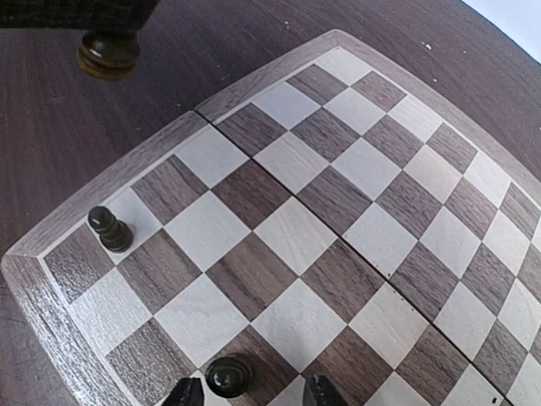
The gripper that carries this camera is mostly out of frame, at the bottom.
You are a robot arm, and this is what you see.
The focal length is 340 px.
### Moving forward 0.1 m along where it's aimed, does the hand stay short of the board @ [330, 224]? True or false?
False.

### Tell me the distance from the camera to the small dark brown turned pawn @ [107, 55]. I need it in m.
0.067 m.

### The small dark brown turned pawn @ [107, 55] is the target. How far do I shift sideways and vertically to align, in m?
Left 0.034 m, up 0.093 m.

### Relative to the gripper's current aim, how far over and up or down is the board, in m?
Right 0.038 m, up 0.017 m.

